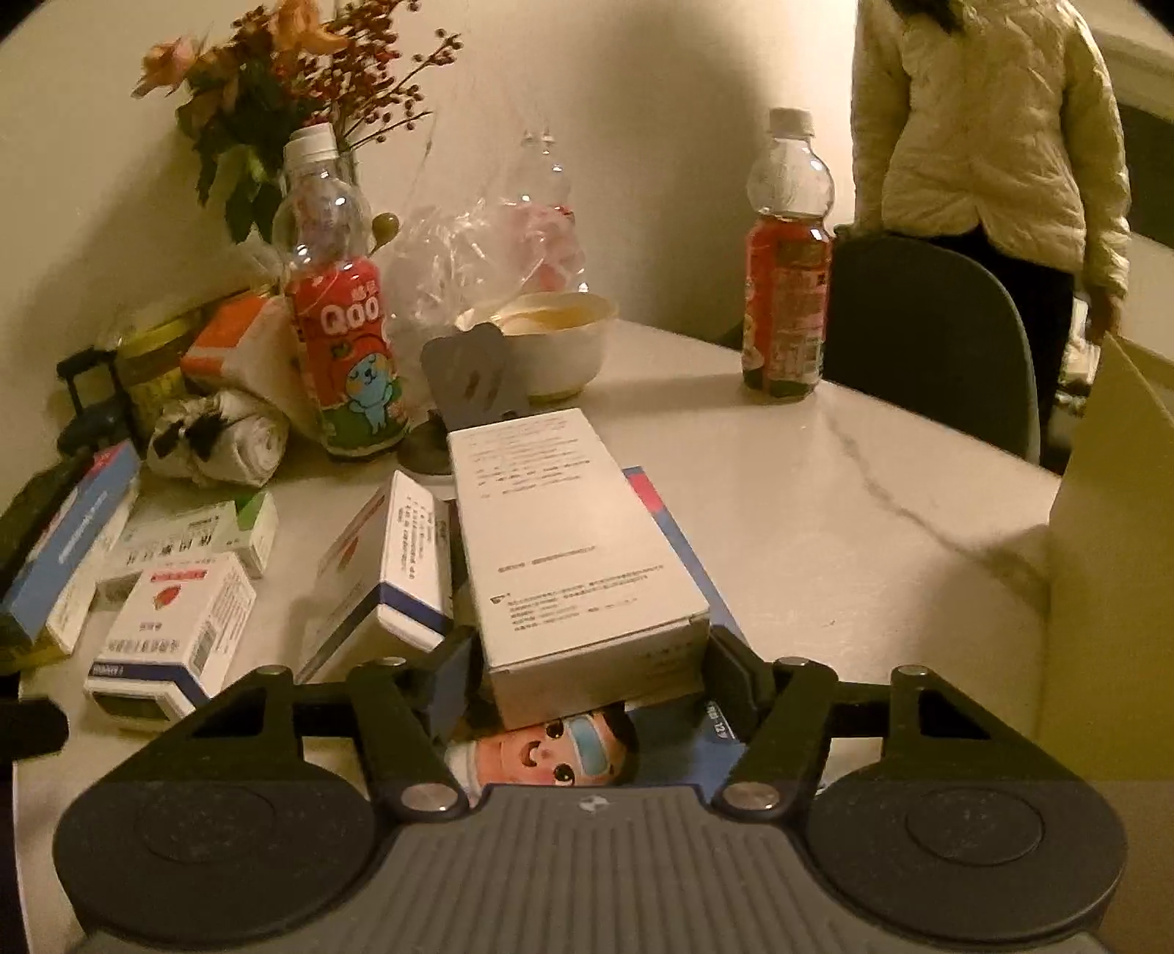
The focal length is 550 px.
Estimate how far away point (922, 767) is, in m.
0.055
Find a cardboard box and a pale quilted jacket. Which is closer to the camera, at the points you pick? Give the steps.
Cardboard box: at (593, 614), depth ≈ 12.7 cm
Pale quilted jacket: at (943, 140), depth ≈ 49.4 cm
Depths: 12.7 < 49.4
Closer to the camera: cardboard box
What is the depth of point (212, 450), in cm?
27.6
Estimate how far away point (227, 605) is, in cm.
19.5
